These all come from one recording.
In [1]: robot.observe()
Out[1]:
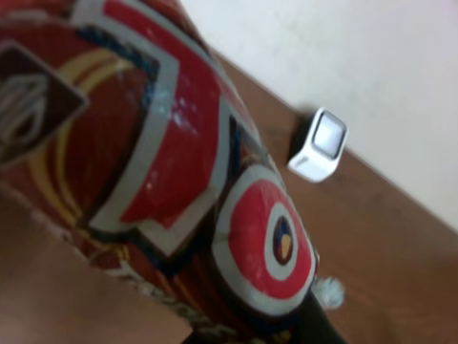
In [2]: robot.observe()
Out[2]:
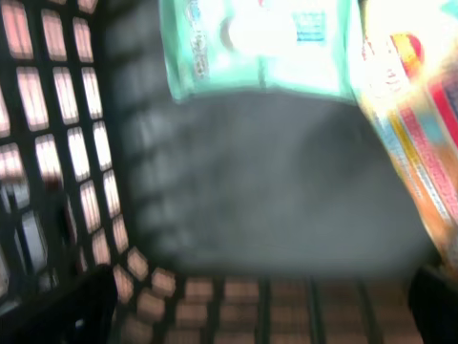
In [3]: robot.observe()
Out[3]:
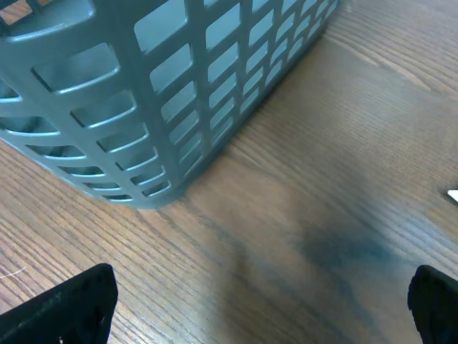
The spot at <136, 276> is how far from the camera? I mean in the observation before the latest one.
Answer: 243 mm
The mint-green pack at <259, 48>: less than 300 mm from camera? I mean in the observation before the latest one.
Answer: Yep
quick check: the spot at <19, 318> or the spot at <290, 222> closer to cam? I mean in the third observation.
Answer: The spot at <19, 318>
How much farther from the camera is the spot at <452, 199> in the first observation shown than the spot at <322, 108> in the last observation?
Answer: 487 mm
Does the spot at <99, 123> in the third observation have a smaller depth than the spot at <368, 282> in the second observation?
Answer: Yep
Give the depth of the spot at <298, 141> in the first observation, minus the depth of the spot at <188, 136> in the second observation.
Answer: 382 mm
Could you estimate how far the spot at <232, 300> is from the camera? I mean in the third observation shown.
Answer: 219 mm
